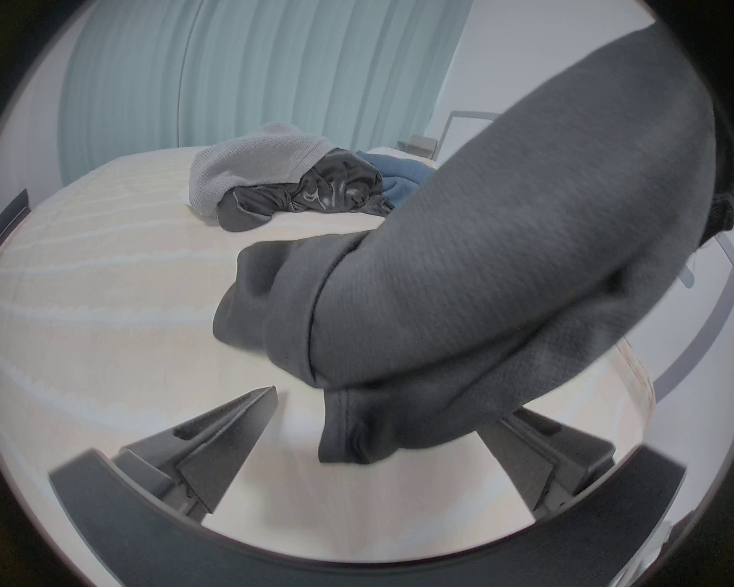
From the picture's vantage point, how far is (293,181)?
241 mm

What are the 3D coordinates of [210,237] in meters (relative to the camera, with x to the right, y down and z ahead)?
(-0.175, -0.063, 0.184)

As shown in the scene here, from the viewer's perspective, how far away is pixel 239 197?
0.19 m

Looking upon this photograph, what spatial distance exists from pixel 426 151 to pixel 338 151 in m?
1.14

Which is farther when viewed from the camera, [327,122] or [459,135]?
[327,122]

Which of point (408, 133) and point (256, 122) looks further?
point (408, 133)

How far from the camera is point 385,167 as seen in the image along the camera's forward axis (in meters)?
0.32

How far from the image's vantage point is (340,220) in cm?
28.9

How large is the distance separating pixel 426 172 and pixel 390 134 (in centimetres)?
130.8

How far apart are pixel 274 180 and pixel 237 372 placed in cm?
23.6

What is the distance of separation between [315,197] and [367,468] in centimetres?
31.1

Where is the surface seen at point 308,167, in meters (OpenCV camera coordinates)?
(-0.077, -0.168, 0.235)

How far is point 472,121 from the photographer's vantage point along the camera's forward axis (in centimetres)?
72.5

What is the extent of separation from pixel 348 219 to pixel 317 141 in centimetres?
12.3

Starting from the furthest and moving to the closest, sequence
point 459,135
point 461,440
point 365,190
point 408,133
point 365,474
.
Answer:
point 408,133, point 459,135, point 365,190, point 461,440, point 365,474

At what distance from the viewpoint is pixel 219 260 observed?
163 mm

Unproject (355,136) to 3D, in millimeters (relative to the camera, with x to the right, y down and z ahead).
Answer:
(-71, -1075, 1145)

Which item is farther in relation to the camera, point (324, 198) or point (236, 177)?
point (324, 198)

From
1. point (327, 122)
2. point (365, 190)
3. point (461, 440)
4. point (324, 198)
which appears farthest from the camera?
point (327, 122)

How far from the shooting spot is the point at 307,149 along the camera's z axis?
0.22 meters

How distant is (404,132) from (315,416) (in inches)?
67.26

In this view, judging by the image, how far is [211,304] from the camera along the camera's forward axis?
128 mm

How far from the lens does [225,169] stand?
0.571 ft
